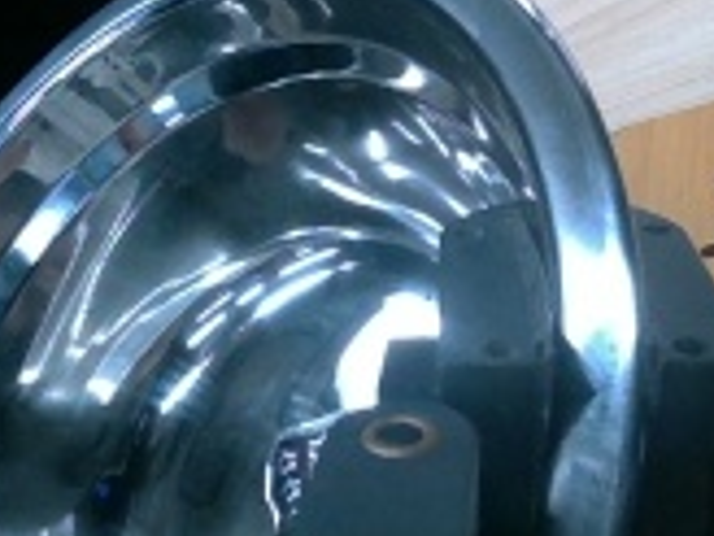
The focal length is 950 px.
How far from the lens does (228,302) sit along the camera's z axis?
0.19m

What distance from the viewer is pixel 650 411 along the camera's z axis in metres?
0.07

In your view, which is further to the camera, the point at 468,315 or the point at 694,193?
the point at 694,193

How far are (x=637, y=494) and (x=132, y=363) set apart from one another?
0.436ft

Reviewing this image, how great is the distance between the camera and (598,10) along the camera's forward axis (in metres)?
0.27

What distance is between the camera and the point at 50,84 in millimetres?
179

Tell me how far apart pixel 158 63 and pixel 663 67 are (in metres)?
0.13

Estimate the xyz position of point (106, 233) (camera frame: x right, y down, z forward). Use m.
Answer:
(-0.047, -0.007, 0.189)

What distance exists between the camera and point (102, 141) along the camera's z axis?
18.5cm

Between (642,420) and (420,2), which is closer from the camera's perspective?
(642,420)

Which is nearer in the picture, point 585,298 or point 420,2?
point 585,298

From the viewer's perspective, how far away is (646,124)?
0.22 m

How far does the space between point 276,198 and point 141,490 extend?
0.06 m

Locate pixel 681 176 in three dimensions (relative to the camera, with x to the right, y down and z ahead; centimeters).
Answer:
(7.3, -2.0, 20.5)

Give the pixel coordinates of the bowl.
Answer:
(211,363)

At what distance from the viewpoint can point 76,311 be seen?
19.0 centimetres

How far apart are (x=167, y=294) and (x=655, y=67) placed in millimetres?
134

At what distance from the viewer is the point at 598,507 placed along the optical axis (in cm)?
7.2
